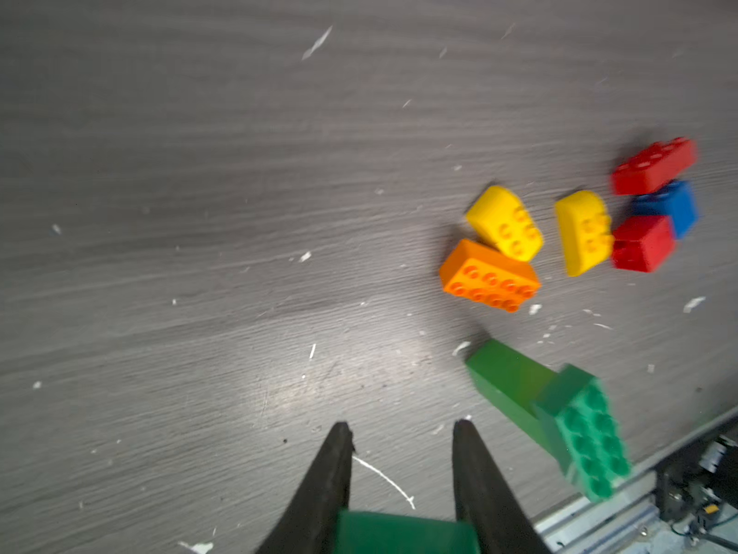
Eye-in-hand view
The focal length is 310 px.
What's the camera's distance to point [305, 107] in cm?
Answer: 18.2
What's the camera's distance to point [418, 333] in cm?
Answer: 22.4
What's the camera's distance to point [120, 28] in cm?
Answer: 15.6
